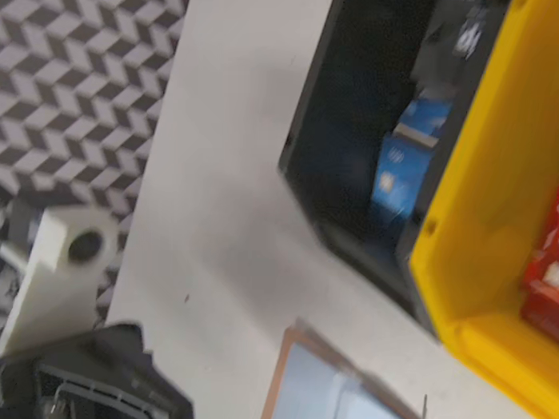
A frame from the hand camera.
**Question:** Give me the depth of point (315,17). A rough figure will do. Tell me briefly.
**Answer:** Maybe 431 millimetres.

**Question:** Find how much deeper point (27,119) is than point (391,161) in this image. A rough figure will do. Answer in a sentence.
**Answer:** Point (27,119) sits 361 millimetres further back.

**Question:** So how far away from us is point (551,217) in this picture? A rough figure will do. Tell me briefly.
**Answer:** Looks like 229 millimetres.

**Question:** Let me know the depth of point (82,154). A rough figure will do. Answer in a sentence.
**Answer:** I'd say 702 millimetres.

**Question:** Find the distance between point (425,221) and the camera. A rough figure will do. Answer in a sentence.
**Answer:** I'd say 211 millimetres.

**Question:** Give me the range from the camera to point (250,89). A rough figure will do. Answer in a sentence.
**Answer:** I'd estimate 490 millimetres.

